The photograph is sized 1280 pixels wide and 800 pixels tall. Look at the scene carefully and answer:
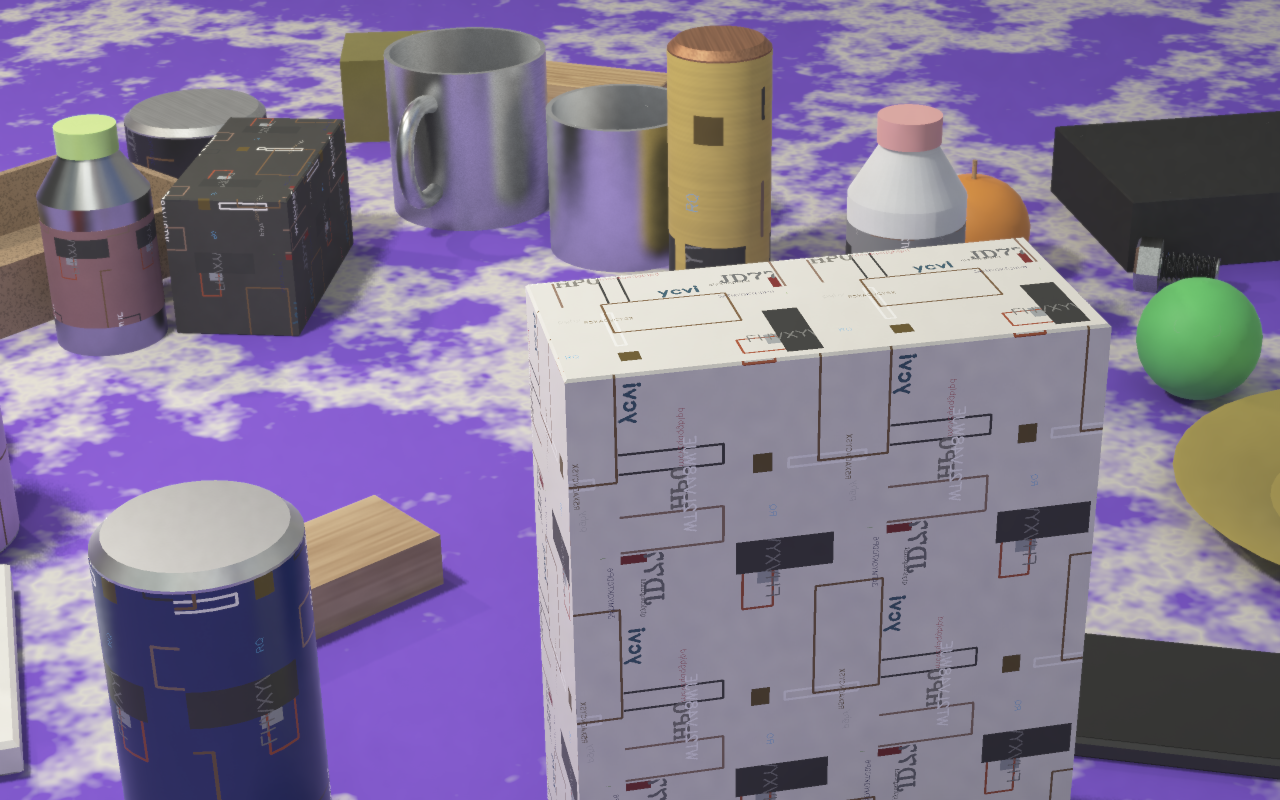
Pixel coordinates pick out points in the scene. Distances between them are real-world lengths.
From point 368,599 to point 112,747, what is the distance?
11.9 cm

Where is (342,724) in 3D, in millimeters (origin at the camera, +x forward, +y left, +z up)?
(776, 108, -117)

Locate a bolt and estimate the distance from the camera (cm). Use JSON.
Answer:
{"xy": [1167, 265], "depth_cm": 110.7}

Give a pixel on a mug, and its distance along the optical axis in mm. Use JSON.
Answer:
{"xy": [468, 127], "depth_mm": 1182}

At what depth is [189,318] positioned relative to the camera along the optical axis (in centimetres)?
108.4

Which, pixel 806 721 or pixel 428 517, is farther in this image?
pixel 428 517

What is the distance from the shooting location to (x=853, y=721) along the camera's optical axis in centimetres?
62.9

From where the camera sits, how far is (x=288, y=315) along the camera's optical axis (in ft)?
3.535

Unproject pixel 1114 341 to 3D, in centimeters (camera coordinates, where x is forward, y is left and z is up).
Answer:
(106.1, -23.4, 2.9)

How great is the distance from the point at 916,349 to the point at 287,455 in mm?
453

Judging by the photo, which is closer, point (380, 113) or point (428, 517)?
point (428, 517)

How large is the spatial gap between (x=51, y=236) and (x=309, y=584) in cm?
43.6

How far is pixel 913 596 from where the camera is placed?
2.016 feet

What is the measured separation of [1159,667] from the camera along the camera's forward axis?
0.786 metres

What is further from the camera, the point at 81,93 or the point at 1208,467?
the point at 81,93

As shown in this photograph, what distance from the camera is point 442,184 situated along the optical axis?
1.198 meters

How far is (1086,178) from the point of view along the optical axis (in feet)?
3.893

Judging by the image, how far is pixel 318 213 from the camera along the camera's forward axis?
3.651 ft

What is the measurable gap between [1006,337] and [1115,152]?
0.638 m
